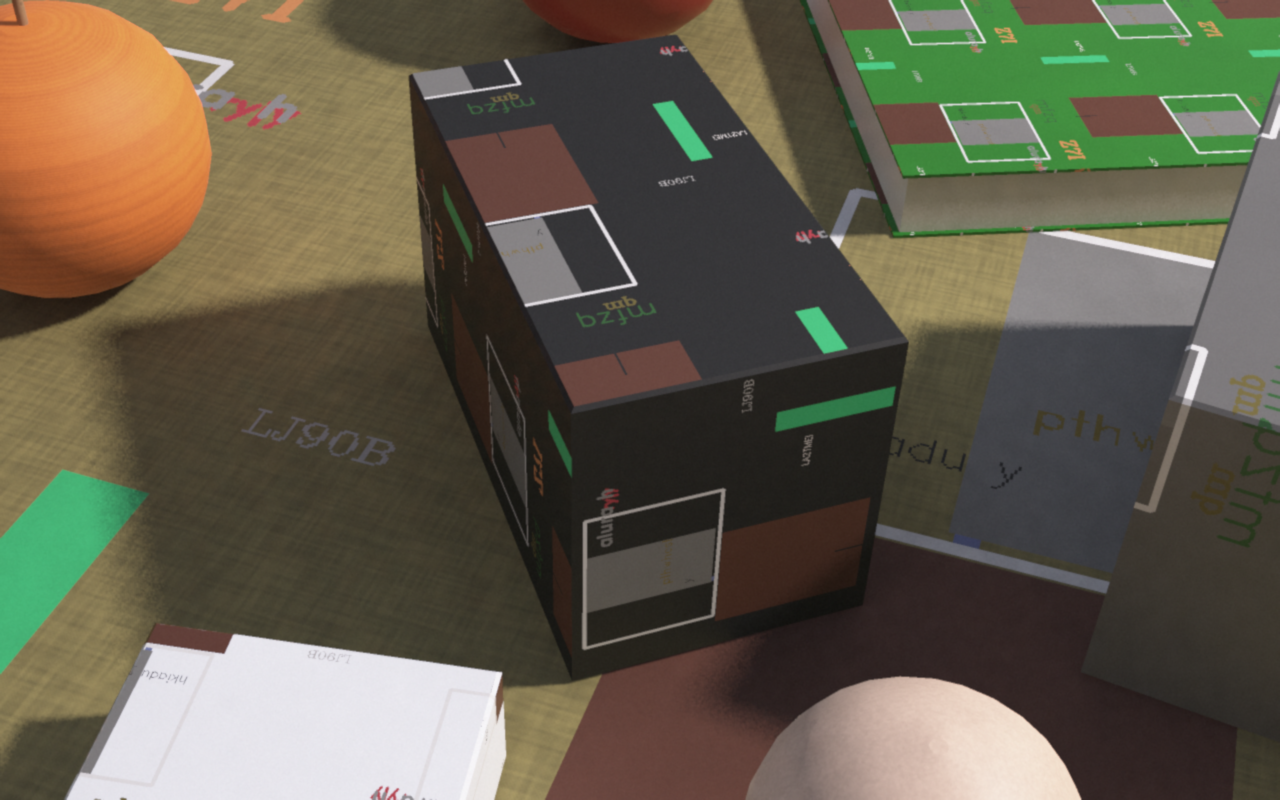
In camera coordinates, the spot at pixel (54, 122) has a depth of 36.4cm.
The distance between the lens and the box @ (650, 350) is 28.4cm.
Measured from the camera, the spot at pixel (520, 121) is 34.2cm away.
In this photo, of the spot at pixel (337, 643) and the spot at pixel (1020, 438), the one closer to the camera is the spot at pixel (337, 643).
The spot at pixel (535, 218) is at a depth of 31.4cm.
The camera sees the spot at pixel (249, 202) at a depth of 44.4cm.
The spot at pixel (137, 275) sits 40.3cm from the camera.
A string stretched from the box @ (650, 350) to the spot at pixel (137, 275) would measure 17.6cm.
